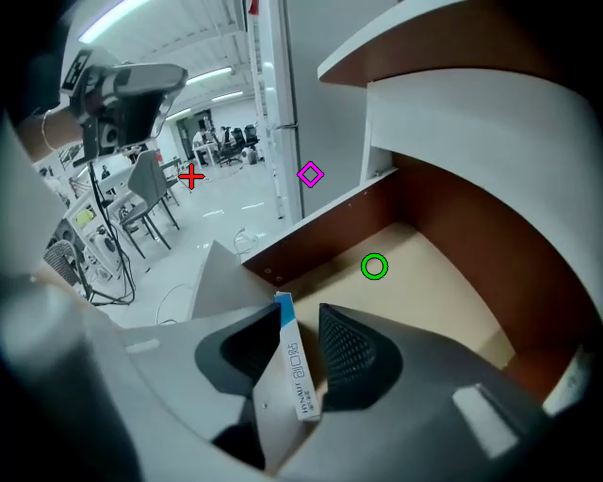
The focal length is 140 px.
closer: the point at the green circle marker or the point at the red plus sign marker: the point at the green circle marker
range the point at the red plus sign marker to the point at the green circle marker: 4.8 meters
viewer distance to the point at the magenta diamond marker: 0.5 meters
